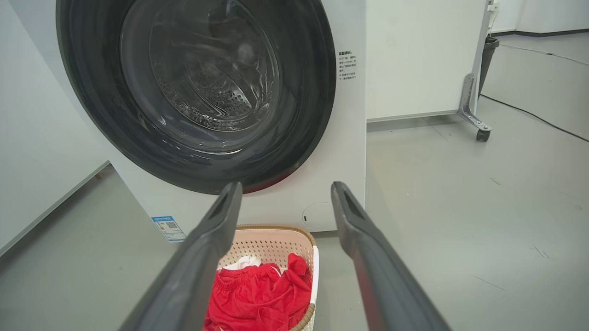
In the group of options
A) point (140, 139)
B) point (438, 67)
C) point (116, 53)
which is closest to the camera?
point (116, 53)

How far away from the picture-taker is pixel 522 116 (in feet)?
3.411

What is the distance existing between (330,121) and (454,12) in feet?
2.669

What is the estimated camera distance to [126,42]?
39.0 centimetres

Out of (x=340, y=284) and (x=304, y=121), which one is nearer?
(x=304, y=121)

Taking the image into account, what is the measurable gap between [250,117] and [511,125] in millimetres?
1200

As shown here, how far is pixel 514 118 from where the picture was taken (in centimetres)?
103.3

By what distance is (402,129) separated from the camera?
3.704 feet

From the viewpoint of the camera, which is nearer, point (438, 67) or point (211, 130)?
point (211, 130)

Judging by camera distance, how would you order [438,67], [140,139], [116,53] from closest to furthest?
1. [116,53]
2. [140,139]
3. [438,67]

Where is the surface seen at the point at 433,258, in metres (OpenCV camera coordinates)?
(0.340, 0.186, 0.552)

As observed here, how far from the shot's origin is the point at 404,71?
0.932 m

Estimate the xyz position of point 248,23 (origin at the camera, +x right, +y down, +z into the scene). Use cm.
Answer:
(-8.0, -26.6, 36.8)

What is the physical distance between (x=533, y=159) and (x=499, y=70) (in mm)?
1237

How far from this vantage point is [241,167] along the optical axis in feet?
1.597

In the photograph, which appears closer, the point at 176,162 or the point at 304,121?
the point at 304,121

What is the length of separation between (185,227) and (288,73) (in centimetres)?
53.6

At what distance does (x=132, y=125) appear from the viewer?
47.5 centimetres

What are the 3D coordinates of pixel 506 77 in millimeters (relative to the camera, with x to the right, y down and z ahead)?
(1403, -709, 1438)

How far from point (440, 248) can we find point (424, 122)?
0.812m

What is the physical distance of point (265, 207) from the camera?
58.9cm

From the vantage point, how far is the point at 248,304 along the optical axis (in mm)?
455

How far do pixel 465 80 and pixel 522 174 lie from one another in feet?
1.524
